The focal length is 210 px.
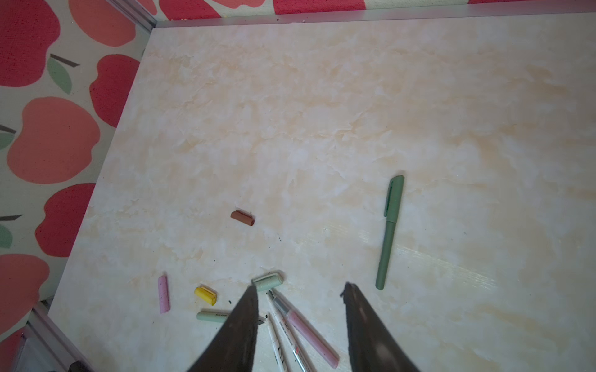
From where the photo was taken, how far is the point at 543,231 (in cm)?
22.5

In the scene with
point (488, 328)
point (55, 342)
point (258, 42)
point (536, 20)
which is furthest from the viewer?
point (55, 342)

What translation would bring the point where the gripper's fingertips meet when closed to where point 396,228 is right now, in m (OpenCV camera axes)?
(0.127, 0.013, 0.178)

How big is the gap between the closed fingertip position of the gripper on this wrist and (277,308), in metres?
0.250

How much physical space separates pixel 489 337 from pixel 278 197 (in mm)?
296

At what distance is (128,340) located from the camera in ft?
1.280

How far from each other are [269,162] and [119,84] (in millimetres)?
535

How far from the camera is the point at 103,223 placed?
0.477 metres

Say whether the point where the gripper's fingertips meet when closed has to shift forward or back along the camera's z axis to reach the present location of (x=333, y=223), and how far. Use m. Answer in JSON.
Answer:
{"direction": "forward", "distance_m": 0.207}

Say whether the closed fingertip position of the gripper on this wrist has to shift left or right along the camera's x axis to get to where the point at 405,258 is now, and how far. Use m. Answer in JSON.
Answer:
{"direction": "right", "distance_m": 0.133}

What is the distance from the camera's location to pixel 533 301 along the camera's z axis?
0.218 meters

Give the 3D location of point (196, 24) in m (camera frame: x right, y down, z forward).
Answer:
(-0.259, -0.351, 0.512)

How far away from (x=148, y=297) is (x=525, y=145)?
2.041ft

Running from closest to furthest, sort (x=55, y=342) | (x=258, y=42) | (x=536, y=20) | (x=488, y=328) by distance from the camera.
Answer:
(x=488, y=328) < (x=536, y=20) < (x=258, y=42) < (x=55, y=342)

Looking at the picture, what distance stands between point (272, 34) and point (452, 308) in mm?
493

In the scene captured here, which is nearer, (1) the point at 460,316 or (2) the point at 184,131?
(1) the point at 460,316

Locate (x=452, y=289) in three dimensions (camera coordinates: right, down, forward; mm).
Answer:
(176, 123, 242)

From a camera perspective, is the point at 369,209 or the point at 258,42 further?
the point at 258,42

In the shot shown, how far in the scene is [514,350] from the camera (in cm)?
21.6

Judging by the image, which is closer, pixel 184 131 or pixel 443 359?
pixel 443 359

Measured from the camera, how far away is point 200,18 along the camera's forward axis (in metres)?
0.517

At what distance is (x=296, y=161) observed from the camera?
340 millimetres

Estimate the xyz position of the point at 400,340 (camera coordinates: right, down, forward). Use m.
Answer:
(0.119, 0.184, 0.250)

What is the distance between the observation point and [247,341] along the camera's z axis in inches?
3.00

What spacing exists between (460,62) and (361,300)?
0.341 metres

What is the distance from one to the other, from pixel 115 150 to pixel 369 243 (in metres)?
0.613

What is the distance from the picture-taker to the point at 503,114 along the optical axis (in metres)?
0.256
